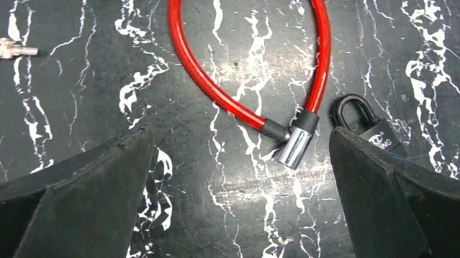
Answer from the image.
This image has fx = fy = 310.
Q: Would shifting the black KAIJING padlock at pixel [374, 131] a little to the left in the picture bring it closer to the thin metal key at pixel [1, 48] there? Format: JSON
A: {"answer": "yes"}
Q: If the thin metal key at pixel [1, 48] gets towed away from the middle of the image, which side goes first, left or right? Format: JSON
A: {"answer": "left"}
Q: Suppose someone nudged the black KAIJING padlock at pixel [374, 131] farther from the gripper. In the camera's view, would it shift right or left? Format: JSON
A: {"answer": "right"}
